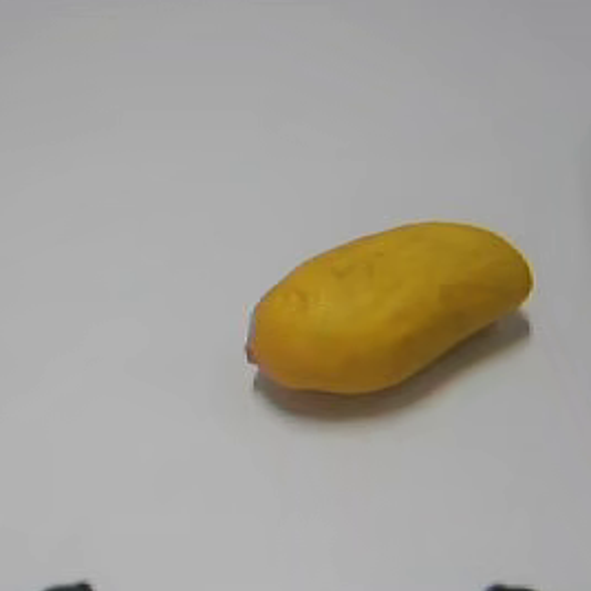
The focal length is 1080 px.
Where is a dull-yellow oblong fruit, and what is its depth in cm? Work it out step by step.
Pixel: (371, 309)
Edge pixels: (269, 376), (491, 233)
Size in the image = sqrt((491 - 269)**2 + (376 - 233)**2) = 264 px
True size ~ 10.3 cm
Distance = focal length * true size / size in the image = 1080 * 10.3 / 264 = 42.1 cm
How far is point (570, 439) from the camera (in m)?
0.407
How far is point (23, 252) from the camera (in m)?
0.498
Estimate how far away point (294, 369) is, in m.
0.395
